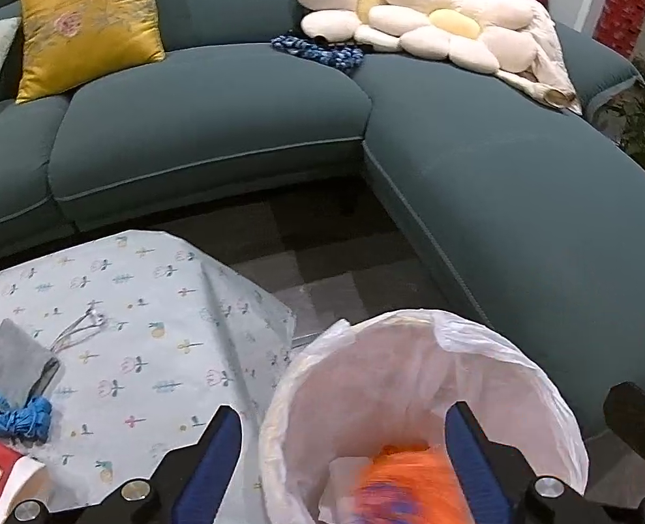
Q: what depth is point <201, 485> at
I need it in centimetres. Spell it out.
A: eight centimetres
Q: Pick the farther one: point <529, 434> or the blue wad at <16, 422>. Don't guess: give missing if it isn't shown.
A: point <529, 434>
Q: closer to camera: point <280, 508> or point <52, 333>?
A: point <280, 508>
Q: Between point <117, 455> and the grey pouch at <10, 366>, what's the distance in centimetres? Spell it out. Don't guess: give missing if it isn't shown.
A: fifteen centimetres
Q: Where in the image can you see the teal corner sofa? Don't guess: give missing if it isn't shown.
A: <469, 174>
